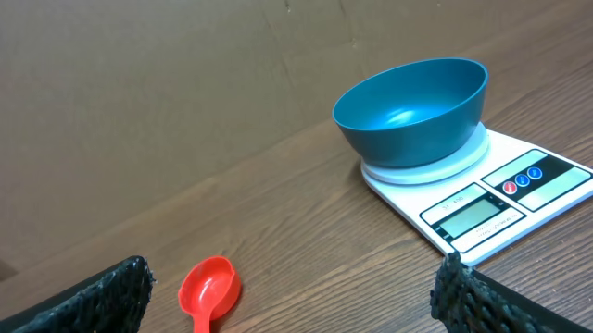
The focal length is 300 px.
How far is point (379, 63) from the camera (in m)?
0.619
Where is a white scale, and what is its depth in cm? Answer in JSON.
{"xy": [505, 198], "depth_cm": 27.0}
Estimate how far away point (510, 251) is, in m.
0.248
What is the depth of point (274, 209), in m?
0.430
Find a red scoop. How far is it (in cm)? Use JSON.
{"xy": [210, 291], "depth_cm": 32.7}
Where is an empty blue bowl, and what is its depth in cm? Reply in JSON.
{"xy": [412, 110], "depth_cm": 40.6}
